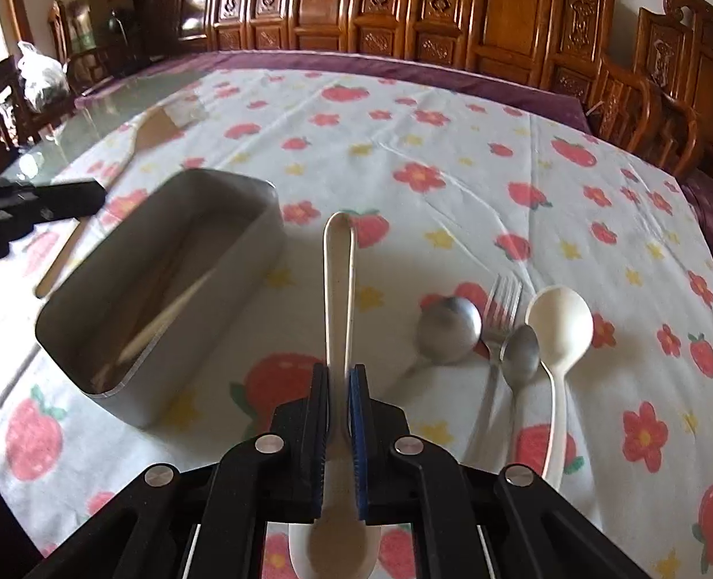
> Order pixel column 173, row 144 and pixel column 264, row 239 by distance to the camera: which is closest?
pixel column 264, row 239
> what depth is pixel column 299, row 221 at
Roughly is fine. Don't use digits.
three hundred twenty-three millimetres
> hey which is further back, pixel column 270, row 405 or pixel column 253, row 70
pixel column 253, row 70
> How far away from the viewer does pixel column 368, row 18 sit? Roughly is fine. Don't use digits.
one thousand fourteen millimetres
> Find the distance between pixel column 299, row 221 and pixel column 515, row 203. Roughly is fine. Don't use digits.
two hundred twenty-six millimetres
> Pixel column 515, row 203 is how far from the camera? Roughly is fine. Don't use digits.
three hundred forty-five millimetres
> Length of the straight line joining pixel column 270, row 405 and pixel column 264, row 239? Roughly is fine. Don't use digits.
one hundred twenty millimetres
